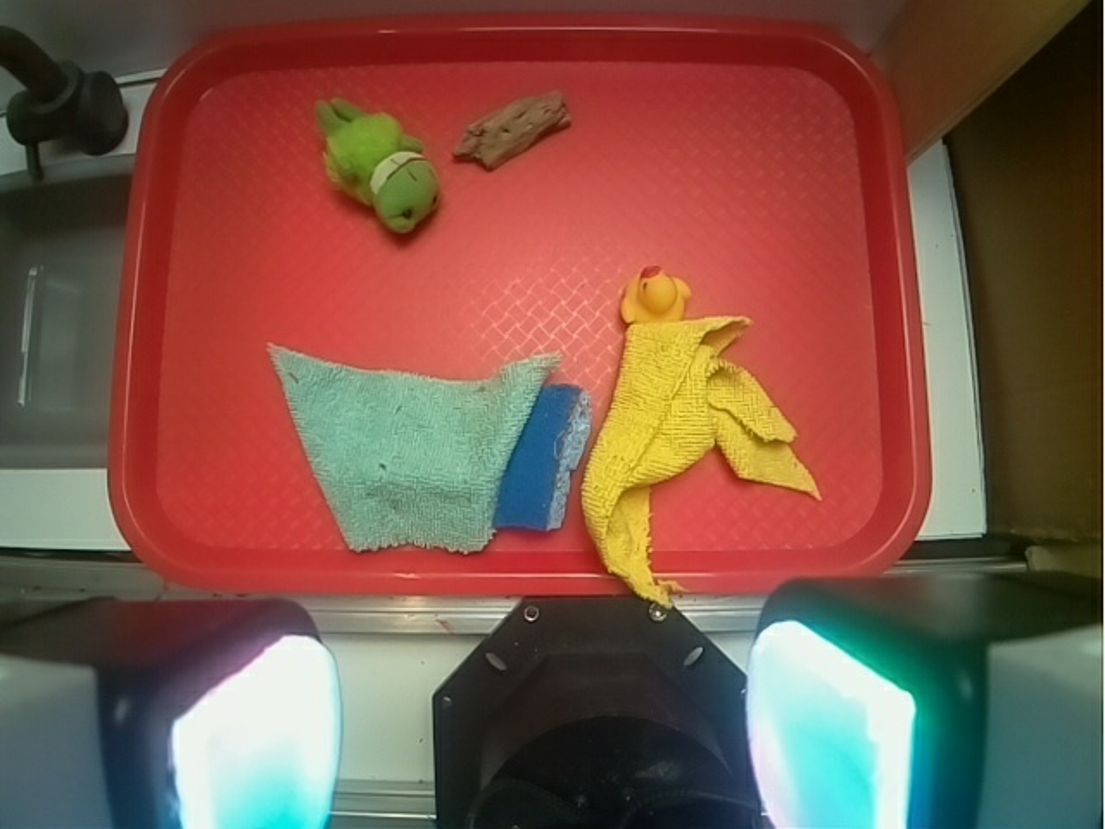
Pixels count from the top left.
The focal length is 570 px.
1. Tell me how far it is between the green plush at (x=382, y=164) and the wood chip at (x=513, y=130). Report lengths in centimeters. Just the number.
7.5
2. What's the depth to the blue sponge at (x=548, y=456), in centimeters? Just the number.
27.7
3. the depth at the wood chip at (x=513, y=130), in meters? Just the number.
0.305
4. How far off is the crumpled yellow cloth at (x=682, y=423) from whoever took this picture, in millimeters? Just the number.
275
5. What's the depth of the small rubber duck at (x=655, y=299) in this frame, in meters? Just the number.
0.281
